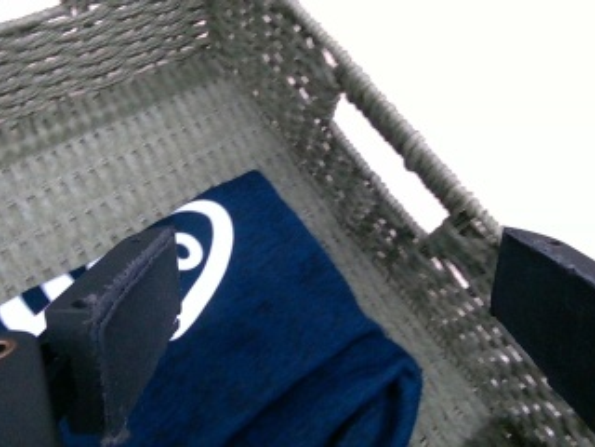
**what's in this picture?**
a dark blue piece of fabric with a white print is lying in a grey woven basket, with black gripper fingers in view.

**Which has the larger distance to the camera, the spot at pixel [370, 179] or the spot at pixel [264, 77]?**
The spot at pixel [264, 77].

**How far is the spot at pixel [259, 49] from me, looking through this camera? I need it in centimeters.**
24.8 centimeters.

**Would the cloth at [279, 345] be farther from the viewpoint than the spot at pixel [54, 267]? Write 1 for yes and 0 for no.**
0

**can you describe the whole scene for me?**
the camera looks down into a greyish woven basket with a handle opening in one side. a folded navy cloth with a white curved design lies on the bottom, and dark gripper fingers stick in from the left and right edges. the background outside the basket is plain white.

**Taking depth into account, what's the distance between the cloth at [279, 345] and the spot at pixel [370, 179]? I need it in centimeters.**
9.9 centimeters.

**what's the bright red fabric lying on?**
the fabric is actually navy blue, and it's lying on the bottom of a woven basket.

